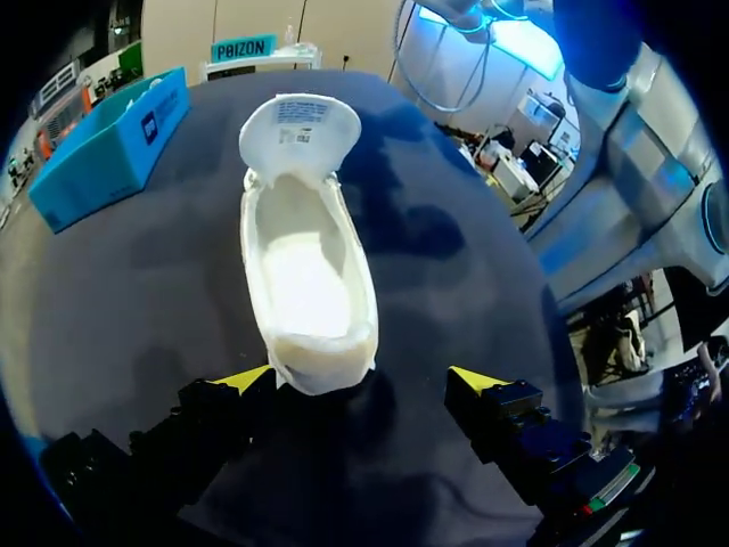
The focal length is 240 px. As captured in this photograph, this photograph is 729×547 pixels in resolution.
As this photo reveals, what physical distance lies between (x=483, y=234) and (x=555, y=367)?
0.797ft

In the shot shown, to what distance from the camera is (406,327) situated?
244 millimetres

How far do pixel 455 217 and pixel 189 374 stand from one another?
0.399 m

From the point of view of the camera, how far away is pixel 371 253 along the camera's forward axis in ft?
0.914

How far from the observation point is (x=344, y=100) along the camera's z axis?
49.2 cm

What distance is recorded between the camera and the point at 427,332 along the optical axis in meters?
0.247

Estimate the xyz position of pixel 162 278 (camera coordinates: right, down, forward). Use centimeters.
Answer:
(-22.8, -0.1, 20.5)

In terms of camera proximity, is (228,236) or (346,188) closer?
(228,236)

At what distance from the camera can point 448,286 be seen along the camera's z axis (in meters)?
0.280

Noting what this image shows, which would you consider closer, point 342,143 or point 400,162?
point 342,143

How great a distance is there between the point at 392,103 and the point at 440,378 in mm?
679

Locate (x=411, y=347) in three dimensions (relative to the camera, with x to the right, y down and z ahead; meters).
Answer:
(0.050, 0.069, 0.235)

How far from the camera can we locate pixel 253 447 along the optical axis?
159 millimetres

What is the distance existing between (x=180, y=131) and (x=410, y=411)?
0.644 m

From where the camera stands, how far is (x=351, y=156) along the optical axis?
1.193 feet

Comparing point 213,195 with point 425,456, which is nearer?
point 425,456

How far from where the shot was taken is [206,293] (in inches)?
8.38

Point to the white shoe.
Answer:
(303,284)
